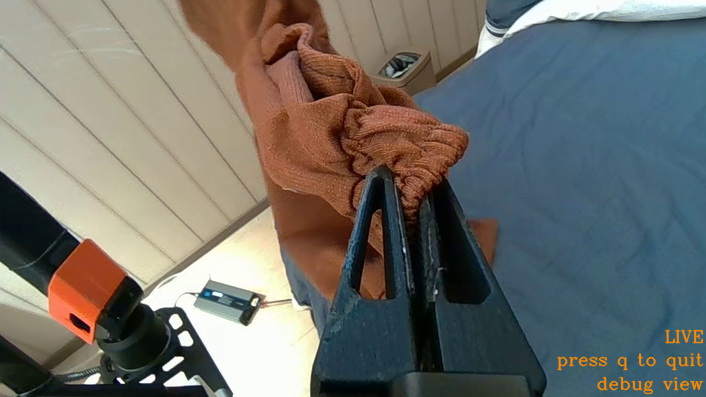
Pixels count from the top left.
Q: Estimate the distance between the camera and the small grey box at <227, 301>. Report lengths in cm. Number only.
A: 141.3
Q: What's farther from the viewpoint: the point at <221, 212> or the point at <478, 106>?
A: point at <221, 212>
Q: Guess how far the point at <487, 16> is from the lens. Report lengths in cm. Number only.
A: 93.5
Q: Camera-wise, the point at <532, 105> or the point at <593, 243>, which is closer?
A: point at <593, 243>
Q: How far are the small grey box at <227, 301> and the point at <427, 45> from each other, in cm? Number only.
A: 111.2
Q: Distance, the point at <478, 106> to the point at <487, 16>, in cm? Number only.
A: 33.2
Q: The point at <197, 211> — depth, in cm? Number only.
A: 149.8
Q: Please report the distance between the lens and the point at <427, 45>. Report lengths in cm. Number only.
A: 136.0
